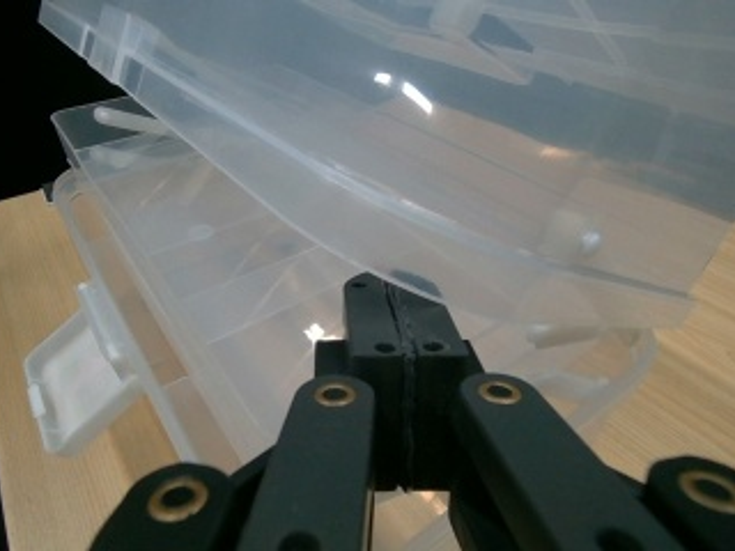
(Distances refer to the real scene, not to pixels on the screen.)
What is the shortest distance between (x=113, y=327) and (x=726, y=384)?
13.96 inches

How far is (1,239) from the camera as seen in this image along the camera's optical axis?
43.9 cm

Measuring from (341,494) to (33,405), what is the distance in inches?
8.75

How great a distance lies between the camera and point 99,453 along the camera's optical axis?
0.892 feet

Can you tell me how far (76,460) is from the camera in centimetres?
26.8

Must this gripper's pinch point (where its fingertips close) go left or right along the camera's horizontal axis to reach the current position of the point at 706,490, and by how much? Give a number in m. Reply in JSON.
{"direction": "right", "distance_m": 0.033}

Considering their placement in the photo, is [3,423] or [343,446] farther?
[3,423]

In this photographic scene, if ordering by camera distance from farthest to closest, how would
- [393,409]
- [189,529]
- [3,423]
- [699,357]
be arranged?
[699,357], [3,423], [393,409], [189,529]

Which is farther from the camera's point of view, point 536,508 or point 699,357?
point 699,357

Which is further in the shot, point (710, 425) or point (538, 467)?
point (710, 425)

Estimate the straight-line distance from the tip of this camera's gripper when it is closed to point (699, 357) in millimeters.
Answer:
316

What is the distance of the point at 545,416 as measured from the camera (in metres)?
0.07

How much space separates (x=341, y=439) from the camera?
0.201ft

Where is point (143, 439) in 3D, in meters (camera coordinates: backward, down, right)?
(-0.280, 0.094, -0.129)

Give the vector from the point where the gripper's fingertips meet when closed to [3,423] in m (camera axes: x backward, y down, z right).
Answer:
(-0.173, 0.082, -0.221)

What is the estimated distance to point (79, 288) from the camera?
230 mm

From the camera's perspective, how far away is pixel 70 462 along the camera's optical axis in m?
0.27

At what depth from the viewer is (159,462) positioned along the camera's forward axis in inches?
10.57

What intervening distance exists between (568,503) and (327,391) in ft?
0.11

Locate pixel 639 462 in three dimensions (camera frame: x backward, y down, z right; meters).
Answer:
(-0.276, 0.102, 0.147)

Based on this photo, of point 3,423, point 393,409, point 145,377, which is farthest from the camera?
point 3,423

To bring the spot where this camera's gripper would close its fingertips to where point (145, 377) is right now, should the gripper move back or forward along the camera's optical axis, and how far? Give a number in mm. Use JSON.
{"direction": "forward", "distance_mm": 81}

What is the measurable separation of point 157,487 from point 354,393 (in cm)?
2.8

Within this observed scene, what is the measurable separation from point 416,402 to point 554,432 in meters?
0.02

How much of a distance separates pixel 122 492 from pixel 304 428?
0.24 m

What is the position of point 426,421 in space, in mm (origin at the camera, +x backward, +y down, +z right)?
(-80, 23, 9)

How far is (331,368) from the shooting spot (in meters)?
0.09
